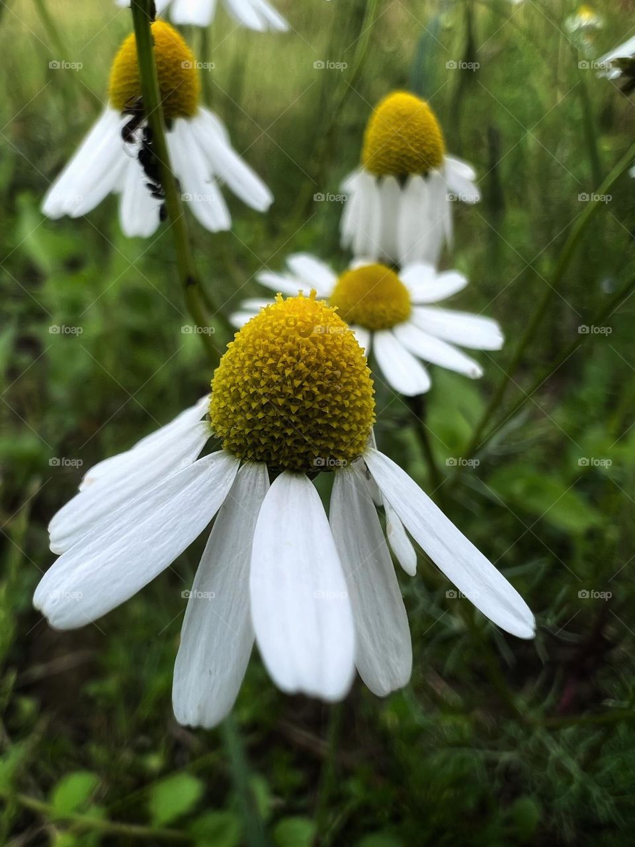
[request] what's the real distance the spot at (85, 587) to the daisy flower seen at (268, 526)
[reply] About 0.4 inches
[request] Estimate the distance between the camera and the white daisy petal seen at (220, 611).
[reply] About 1.6 inches
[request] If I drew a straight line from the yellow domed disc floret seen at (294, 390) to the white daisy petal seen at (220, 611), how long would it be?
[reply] About 0.5 inches
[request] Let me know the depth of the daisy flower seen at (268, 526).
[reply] About 1.6 inches
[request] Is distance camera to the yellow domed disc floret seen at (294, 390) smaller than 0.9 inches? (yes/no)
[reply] No
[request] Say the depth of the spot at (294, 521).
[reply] About 1.6 inches
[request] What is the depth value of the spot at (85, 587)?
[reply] About 1.6 inches
